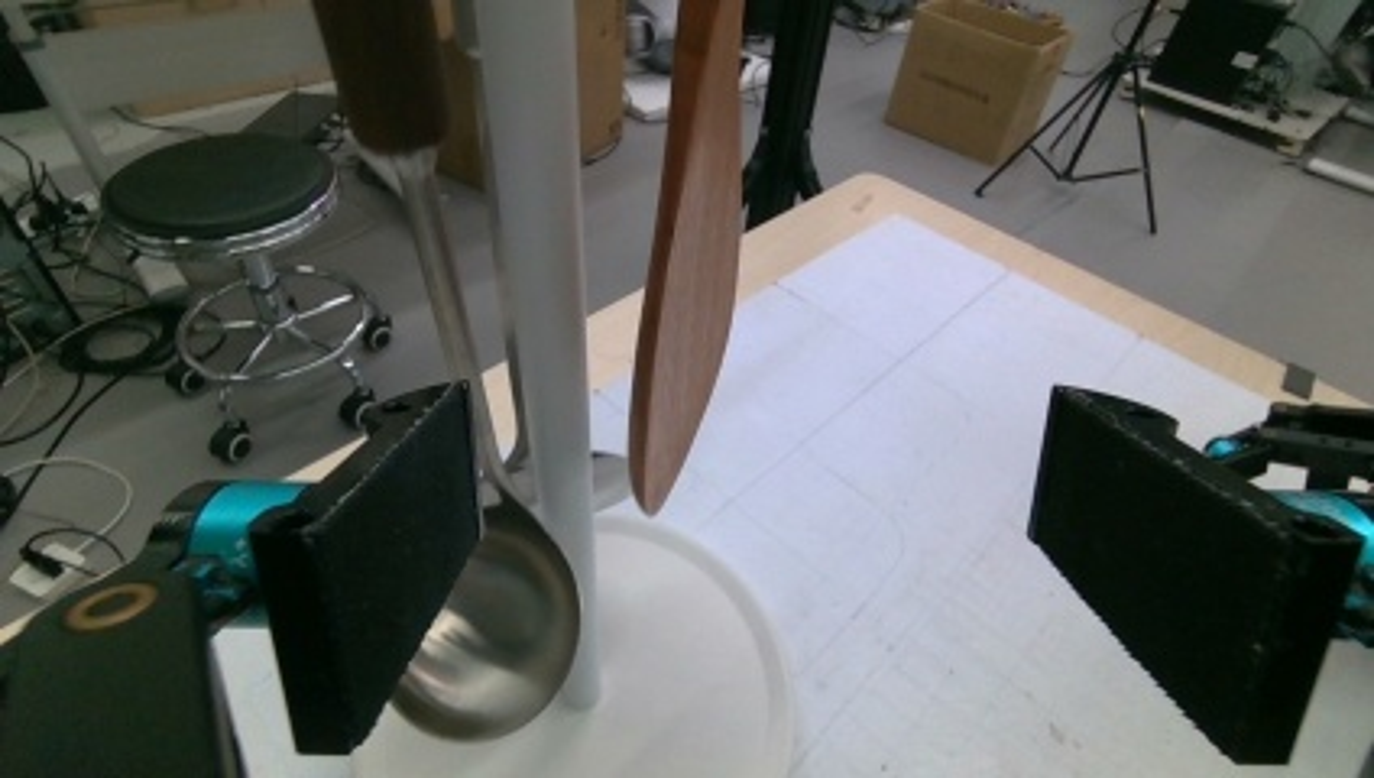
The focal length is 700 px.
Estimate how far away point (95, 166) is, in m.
1.457
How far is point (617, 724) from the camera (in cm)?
33.1
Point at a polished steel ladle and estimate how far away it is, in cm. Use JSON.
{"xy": [490, 627], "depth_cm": 21.7}
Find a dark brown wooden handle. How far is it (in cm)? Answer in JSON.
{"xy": [387, 72], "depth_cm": 11.1}
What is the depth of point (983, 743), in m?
0.349
